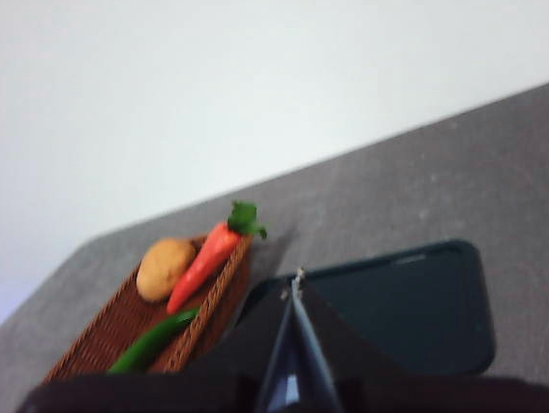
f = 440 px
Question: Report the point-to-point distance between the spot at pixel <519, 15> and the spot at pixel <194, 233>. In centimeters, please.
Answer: 62.4 centimeters

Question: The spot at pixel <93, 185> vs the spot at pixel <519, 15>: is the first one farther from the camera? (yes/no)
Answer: yes

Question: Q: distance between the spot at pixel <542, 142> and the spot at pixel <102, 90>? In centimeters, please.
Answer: 74.7 centimeters

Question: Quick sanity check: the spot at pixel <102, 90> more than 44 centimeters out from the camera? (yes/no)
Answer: yes

